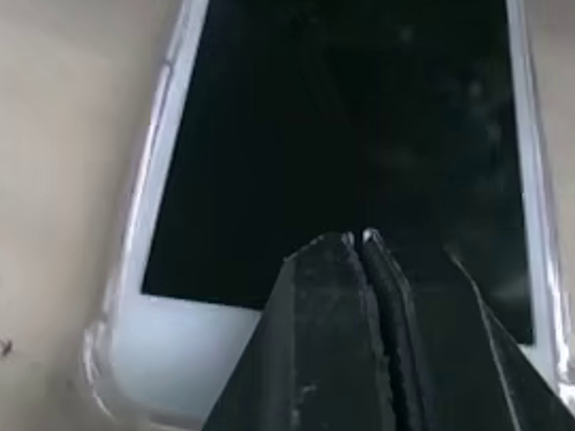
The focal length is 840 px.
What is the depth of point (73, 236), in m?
0.11
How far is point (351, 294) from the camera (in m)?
0.08
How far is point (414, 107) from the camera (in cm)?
13.1
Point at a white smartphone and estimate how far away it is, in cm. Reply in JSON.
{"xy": [359, 132], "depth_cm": 12.7}
